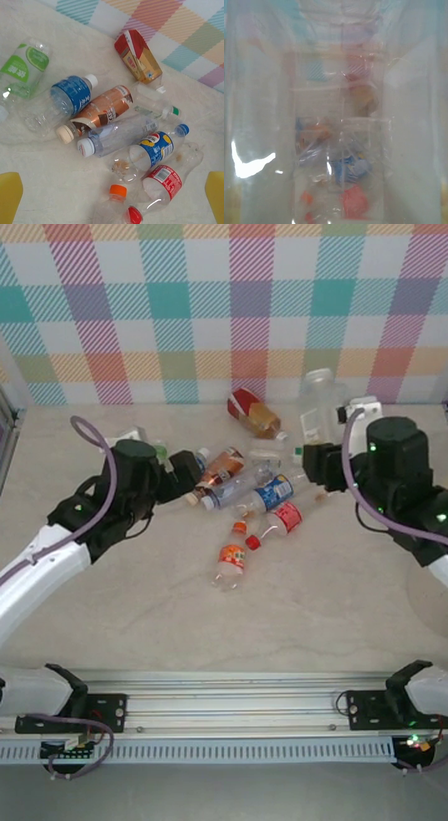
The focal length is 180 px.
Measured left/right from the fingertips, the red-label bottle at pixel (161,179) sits 0.093 meters to the right.
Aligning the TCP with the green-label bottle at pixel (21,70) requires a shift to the left.
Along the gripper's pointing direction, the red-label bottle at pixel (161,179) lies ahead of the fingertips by 0.185 meters.
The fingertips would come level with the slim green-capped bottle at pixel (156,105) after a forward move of 0.329 meters.
